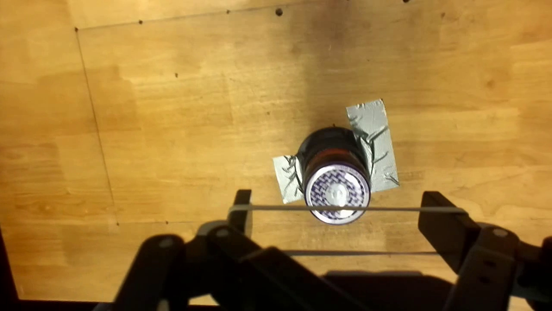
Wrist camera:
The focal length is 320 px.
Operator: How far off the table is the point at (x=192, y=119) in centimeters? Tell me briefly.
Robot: Its height is 0.0 centimeters.
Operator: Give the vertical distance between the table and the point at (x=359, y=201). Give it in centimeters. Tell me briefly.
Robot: It's 13.3 centimeters up.
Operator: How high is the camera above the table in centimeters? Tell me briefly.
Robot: The camera is at 43.7 centimeters.
